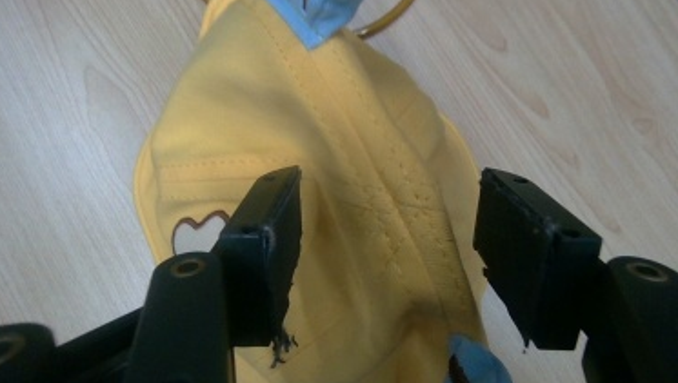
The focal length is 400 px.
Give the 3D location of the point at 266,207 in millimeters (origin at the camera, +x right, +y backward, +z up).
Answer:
(-14, -80, -3)

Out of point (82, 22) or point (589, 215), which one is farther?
point (589, 215)

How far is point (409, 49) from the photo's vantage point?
0.237 m

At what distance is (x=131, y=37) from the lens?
218 mm

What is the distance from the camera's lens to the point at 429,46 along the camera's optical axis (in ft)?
0.785

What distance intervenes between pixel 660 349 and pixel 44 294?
0.786ft

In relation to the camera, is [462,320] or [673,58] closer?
[462,320]

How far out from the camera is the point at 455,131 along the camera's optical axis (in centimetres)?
23.1

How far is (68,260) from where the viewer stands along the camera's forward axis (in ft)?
0.660

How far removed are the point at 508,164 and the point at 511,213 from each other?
170mm

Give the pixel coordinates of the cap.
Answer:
[348,173]

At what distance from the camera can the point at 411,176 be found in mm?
89

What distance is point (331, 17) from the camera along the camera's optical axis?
3.77 inches

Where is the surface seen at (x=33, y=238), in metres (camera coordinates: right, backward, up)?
(-0.152, -0.200, -0.023)

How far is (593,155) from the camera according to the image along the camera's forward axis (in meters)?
0.245

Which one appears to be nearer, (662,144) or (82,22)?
(82,22)

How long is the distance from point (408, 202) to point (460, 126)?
0.162 m

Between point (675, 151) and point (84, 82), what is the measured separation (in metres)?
0.363
